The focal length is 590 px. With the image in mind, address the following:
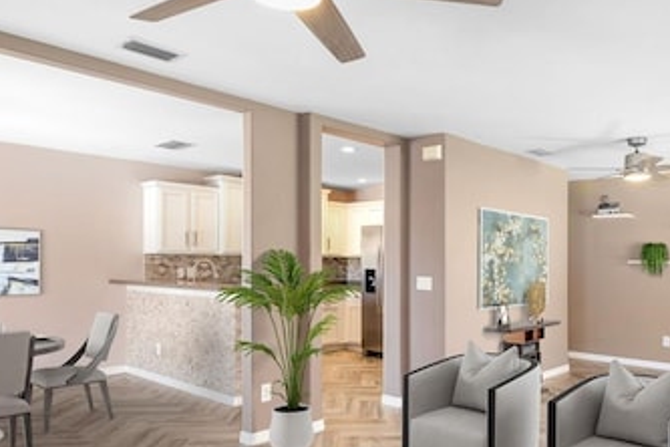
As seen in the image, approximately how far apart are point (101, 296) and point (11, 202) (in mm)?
1340

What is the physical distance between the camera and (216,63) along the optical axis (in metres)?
3.82

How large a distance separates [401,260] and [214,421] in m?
2.18

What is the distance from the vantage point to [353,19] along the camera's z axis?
9.90 ft

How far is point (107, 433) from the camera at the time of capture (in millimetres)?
4686

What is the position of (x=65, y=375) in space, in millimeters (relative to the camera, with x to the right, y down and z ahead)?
(-2119, 1240, 4960)

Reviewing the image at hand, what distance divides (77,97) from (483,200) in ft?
11.8

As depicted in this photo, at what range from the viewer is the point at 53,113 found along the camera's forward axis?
5.48 meters

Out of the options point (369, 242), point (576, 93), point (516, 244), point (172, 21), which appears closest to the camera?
point (172, 21)

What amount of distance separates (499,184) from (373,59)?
9.50 feet

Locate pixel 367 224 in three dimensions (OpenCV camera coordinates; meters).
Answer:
(0.54, 0.04, 9.08)

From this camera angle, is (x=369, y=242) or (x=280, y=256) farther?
(x=369, y=242)

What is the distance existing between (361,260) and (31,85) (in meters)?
5.22

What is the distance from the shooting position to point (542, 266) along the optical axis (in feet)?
21.4

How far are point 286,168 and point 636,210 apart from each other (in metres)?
4.93

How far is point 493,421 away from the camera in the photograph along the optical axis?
304 cm

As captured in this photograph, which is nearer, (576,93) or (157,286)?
(576,93)

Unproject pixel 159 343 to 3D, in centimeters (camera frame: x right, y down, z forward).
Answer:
(-185, 133, 661)

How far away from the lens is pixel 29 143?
22.0 ft

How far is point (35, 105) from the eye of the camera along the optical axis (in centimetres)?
524

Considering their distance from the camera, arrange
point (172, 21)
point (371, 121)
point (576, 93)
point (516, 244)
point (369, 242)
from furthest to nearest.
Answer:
point (369, 242)
point (516, 244)
point (371, 121)
point (576, 93)
point (172, 21)

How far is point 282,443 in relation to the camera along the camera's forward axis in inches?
156

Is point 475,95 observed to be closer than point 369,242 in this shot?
Yes
